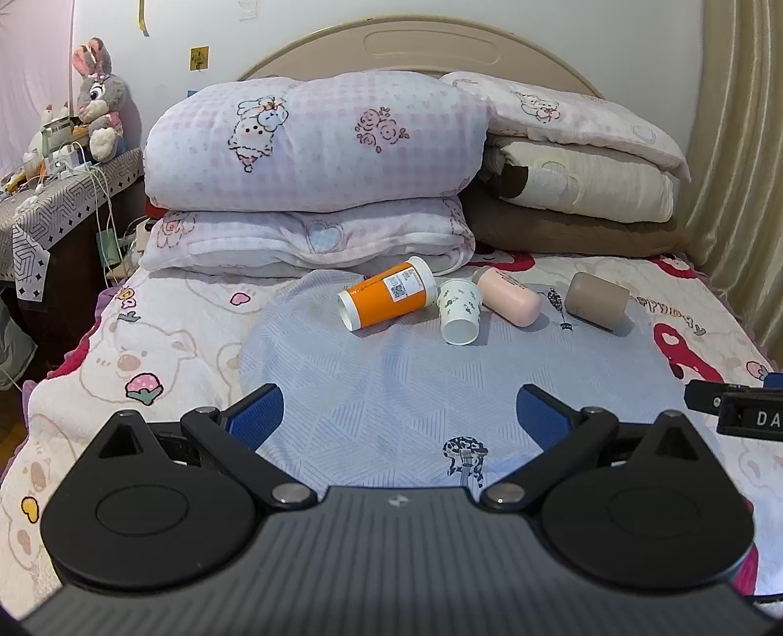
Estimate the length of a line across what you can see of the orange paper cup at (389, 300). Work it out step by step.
Physical size ≈ 6.8 cm
Opposite edges: (376, 275), (397, 316)
Size in the image = √((397 - 376)² + (316 - 275)²) = 46 px
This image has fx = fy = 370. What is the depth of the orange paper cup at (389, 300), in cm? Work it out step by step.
Distance = focal length × physical size / size in the image = 370 × 6.8 / 46 = 54.7 cm
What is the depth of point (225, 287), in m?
0.635
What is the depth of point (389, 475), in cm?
34.8
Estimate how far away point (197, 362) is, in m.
0.481
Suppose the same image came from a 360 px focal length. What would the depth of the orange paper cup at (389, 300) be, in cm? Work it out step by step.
Distance = focal length × physical size / size in the image = 360 × 6.8 / 46 = 53.2 cm
